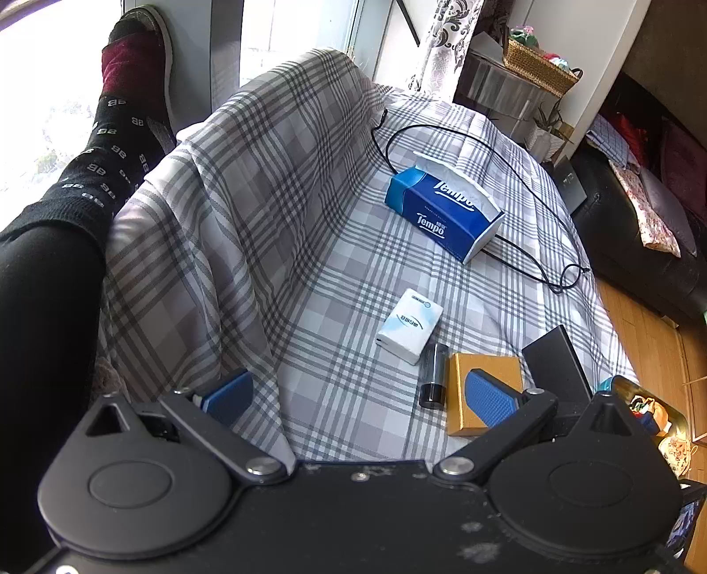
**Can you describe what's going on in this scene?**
A gripper is positioned over a plaid-covered surface with a few small items on it, including a tissue box, a white packet and a dark cylinder. Someone's outstretched leg in a patterned sock and shoe is on the left beside a bright window. In the background there are a dark sofa with cushions, a wicker basket and a wooden floor.

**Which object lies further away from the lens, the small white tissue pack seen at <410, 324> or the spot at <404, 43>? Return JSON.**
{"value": "spot at <404, 43>"}

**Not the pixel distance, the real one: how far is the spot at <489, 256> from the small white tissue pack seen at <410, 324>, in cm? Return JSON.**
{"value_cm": 21.9}

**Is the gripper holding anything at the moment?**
No, it doesn't appear to be holding anything.

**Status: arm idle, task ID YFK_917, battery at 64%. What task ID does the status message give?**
YFK_917

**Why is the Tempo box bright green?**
The Tempo box is actually blue and white, not green.

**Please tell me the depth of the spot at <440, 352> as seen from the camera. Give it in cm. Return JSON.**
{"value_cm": 35.3}

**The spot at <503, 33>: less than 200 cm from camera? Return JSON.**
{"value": true}

